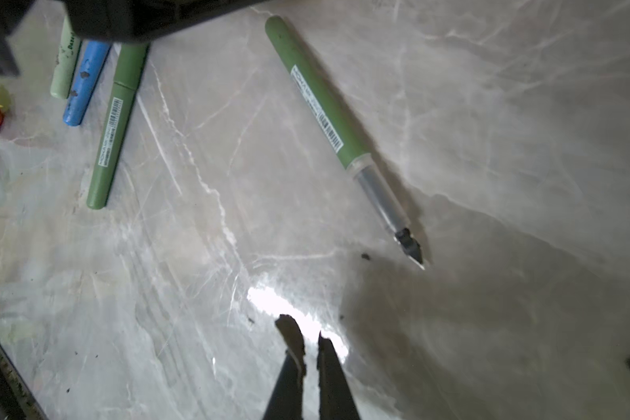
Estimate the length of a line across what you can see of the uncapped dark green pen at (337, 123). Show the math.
Actual size ≈ 12.9 cm
Edge pixels: (274, 15), (421, 267)
Apparent size = √((421 - 274)² + (267 - 15)²) = 292 px
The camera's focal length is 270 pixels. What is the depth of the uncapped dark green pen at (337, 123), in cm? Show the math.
Distance from the camera = focal length · actual size / apparent size = 270 · 12.9 / 292 = 11.9 cm
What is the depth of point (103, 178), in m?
0.179
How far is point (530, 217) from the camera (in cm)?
9.1
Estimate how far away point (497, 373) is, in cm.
9.3
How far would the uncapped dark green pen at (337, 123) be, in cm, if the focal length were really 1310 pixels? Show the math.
Distance from the camera = focal length · actual size / apparent size = 1310 · 12.9 / 292 = 57.9 cm
